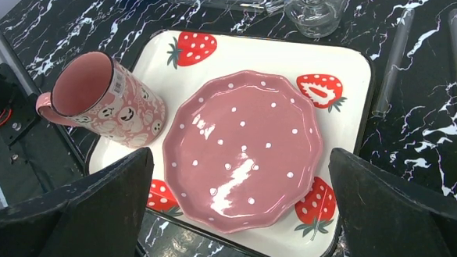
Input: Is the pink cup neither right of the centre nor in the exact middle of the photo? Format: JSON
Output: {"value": "yes"}
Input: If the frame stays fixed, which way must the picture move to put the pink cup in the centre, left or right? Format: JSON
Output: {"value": "right"}
